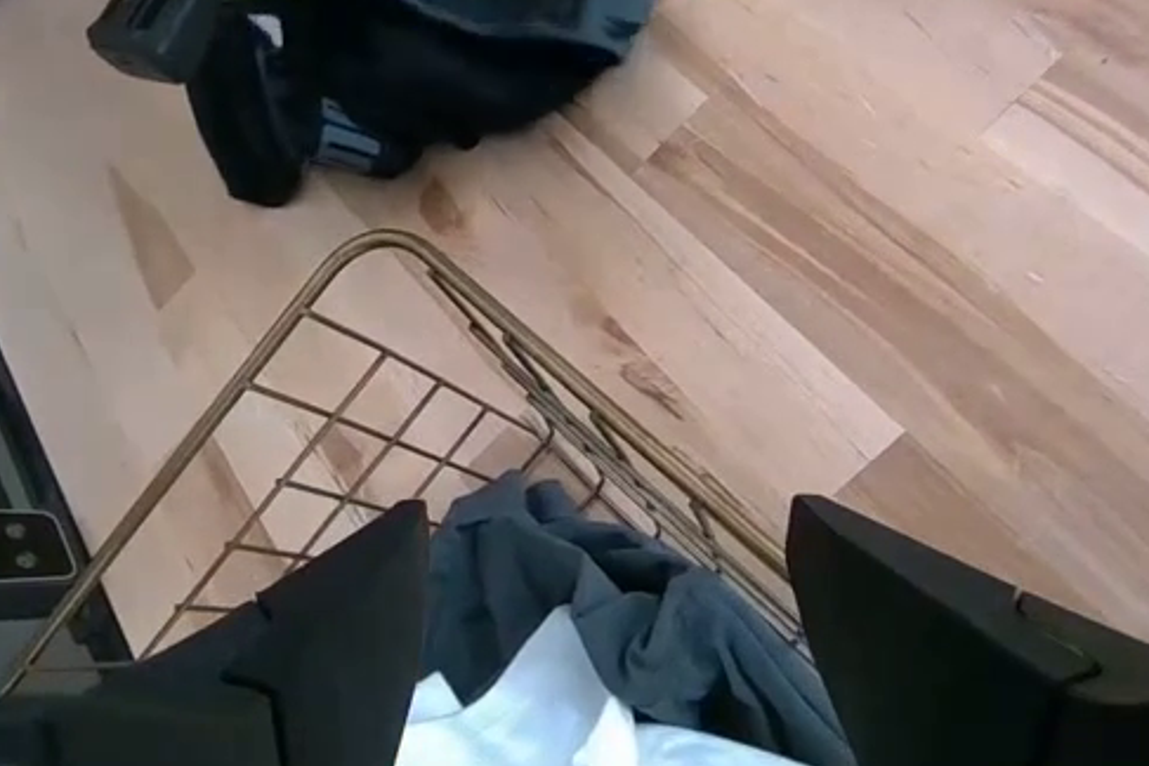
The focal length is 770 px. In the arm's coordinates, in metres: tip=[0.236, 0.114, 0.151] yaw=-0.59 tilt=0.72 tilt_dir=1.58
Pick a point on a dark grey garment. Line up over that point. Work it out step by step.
Dark grey garment: pixel (690, 654)
Going straight down, the gripper lands at: (804, 549)
Error right in the image ≈ -0.025 m
Error up in the image ≈ -0.030 m
Image right, in the arm's axes = (cos(yaw), sin(yaw)) = (cos(-0.59), sin(-0.59)) = (0.831, -0.556)
Image up, in the arm's axes = (-sin(yaw), cos(yaw)) = (0.556, 0.831)
Move = error right * image right + error up * image up = -0.025 * (0.831, -0.556) + (-0.030) * (0.556, 0.831) = (-0.037, -0.011) m
New position = tip + move = (0.236, 0.114) + (-0.037, -0.011) = (0.199, 0.103) m
Distance to move = sqrt((-0.037)^2 + (-0.011)^2) = 0.039 m
Lined up already (within 0.02 m)? 0.039 >= 0.02, so no
